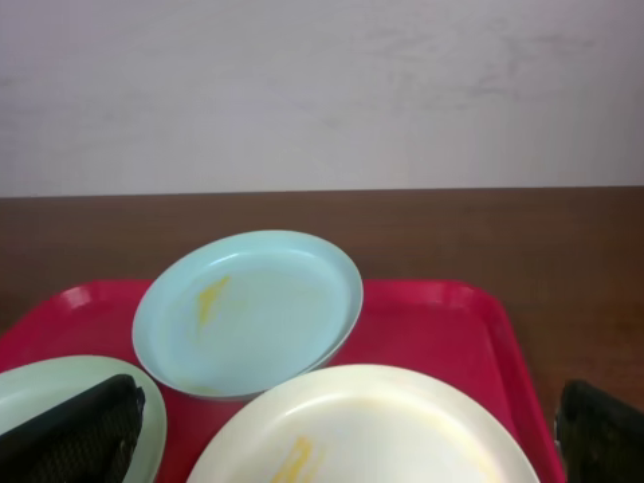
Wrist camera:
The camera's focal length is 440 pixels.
Could you estimate how far the back mint plate at x=250, y=307 is from the camera? Measure in millimetres. Leave out the unit. It may not be in the frame, in which case answer n/a. 389
red tray visible? Return a boolean. True
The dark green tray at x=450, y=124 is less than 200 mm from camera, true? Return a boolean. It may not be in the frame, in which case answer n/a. n/a
